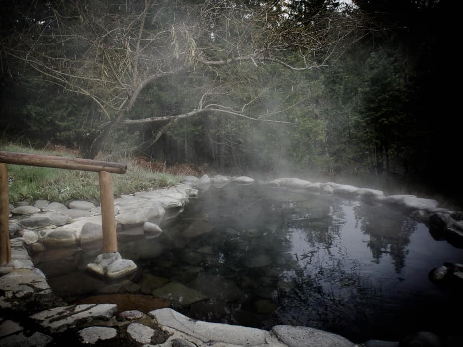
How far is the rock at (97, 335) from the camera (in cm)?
145.7
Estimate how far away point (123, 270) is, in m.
2.67
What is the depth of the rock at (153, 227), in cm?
409.8
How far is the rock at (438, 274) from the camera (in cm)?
259.0
